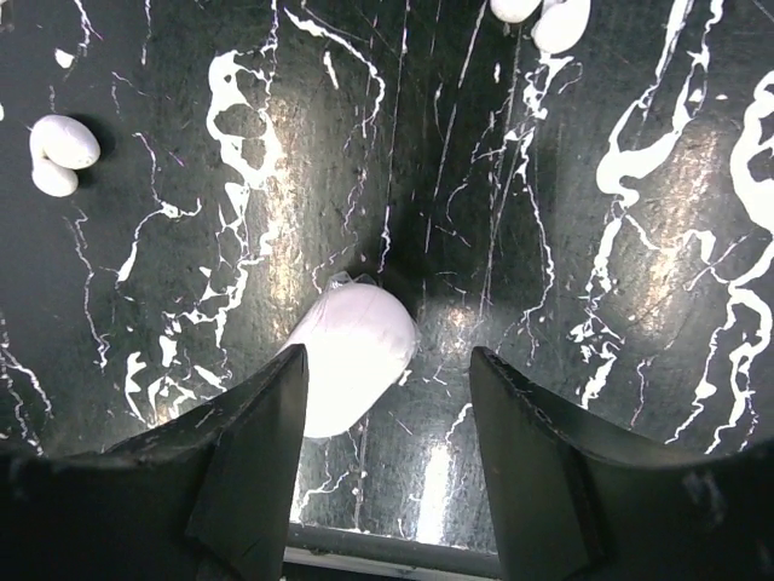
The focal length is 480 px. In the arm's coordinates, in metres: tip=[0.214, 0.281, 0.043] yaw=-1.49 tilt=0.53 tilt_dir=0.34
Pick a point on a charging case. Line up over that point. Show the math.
Charging case: pixel (351, 351)
Where the gripper would land: (392, 338)
Offset right in the picture ~ -0.013 m
Offset up in the picture ~ -0.004 m
Picture right, in the arm's axes = (cos(yaw), sin(yaw)) = (cos(-1.49), sin(-1.49)) = (0.081, -0.997)
Picture up, in the arm's axes = (-sin(yaw), cos(yaw)) = (0.997, 0.081)
Move = offset right * picture right + offset up * picture up = -0.013 * (0.081, -0.997) + (-0.004) * (0.997, 0.081) = (-0.005, 0.013) m
Goal = tip + move = (0.214, 0.281) + (-0.005, 0.013) = (0.209, 0.294) m
Distance to move = sqrt((-0.005)**2 + 0.013**2) = 0.014 m
Lined up before moving (within 0.02 m)? 0.014 < 0.02, so yes
